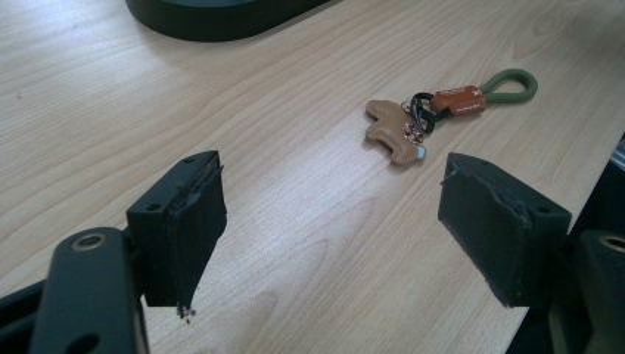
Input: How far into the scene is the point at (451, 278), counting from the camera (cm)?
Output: 17.3 centimetres
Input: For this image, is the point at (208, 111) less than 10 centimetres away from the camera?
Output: No
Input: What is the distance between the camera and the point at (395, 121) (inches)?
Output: 8.6 inches
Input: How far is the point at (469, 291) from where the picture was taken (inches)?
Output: 6.7 inches
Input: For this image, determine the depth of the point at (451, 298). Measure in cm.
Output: 16.7 centimetres
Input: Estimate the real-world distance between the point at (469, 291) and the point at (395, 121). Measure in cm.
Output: 11.4 centimetres
